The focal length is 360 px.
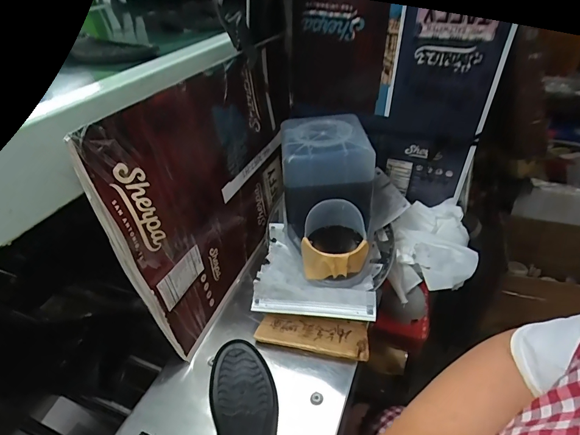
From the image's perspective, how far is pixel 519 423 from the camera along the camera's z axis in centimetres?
25.9

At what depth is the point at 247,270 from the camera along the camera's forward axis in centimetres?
64.8

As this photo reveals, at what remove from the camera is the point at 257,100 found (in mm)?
592

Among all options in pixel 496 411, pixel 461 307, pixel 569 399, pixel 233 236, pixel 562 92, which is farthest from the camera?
pixel 562 92

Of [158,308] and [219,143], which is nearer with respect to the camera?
[158,308]

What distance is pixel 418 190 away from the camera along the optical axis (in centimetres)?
68.6

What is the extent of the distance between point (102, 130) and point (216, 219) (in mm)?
216

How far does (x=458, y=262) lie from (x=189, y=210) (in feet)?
1.379

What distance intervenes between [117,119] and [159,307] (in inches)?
8.69

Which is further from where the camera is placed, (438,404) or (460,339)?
(460,339)

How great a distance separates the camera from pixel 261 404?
0.430 metres

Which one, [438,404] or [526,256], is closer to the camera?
[438,404]

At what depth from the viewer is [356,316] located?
46.4 cm

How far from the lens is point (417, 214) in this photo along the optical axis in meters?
0.659

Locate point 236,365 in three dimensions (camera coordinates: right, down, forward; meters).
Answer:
(-0.071, 0.196, 0.474)

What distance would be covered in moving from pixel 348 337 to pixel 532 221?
100.5 centimetres

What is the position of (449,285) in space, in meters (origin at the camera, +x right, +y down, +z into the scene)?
(0.246, 0.105, 0.554)

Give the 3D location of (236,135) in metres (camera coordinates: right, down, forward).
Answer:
(-0.083, -0.126, 0.554)

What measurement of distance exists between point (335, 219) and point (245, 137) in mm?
198

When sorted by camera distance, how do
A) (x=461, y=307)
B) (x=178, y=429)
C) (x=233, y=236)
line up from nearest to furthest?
(x=178, y=429) → (x=233, y=236) → (x=461, y=307)

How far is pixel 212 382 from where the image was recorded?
463 millimetres

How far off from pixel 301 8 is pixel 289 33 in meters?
0.049

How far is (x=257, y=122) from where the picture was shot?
1.974 ft
